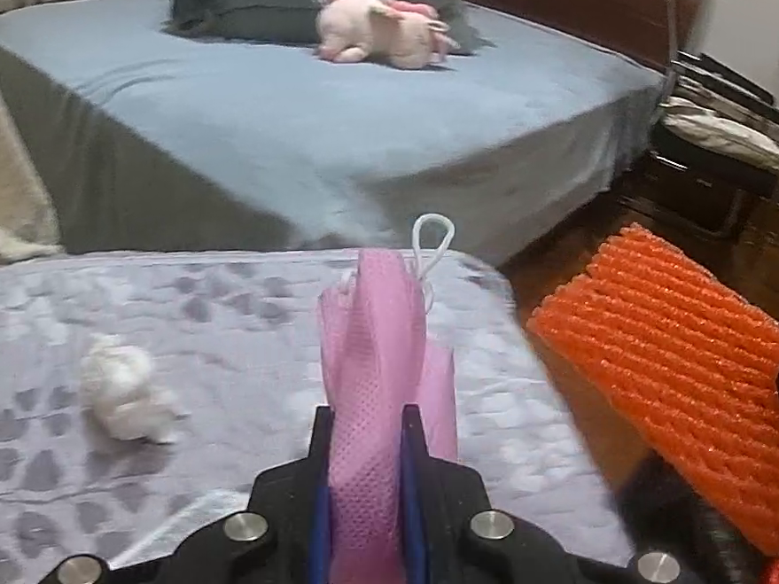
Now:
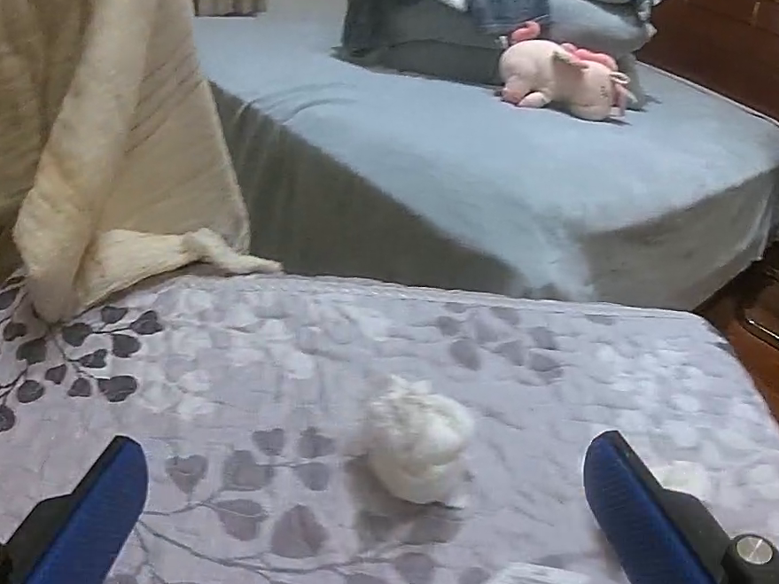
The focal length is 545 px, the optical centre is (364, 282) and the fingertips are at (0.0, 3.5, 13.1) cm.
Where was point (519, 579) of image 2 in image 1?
[209, 502]
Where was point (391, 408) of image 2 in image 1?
[91, 361]
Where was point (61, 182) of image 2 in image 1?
out of view
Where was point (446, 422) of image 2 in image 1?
[126, 368]
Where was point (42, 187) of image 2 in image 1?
out of view
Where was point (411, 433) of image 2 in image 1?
[101, 380]
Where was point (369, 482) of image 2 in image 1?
[96, 426]
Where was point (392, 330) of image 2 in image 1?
[136, 294]
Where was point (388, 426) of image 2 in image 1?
[88, 376]
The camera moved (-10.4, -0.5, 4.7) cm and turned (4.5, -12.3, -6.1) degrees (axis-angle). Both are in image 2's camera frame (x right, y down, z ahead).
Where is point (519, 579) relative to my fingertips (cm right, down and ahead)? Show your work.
Same point in image 1: (209, 502)
Lens distortion: too large to triangulate
Estimated depth: about 20.8 cm
Right of the camera: about 6.9 cm
Down from the camera: about 13.1 cm
Offset = (right, down, depth) - fingertips = (6.9, 13.1, 20.8) - (0.0, 3.5, 13.1) = (6.9, 9.6, 7.7) cm
Between the fingers? no
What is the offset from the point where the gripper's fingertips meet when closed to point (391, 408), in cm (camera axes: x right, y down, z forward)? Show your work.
Same point in image 1: (91, 361)
Lens distortion: too large to triangulate
Estimated depth: about 23.9 cm
Right of the camera = (x - centre x) * depth / focal length = (391 - 364) * 23.9 / 545 = 1.2 cm
Down from the camera = (y - centre y) * depth / focal length = (408 - 282) * 23.9 / 545 = 5.5 cm
Offset = (right, down, depth) - fingertips = (1.2, 5.5, 23.9) - (0.0, 3.5, 13.1) = (1.2, 2.0, 10.8) cm
Between the fingers? no
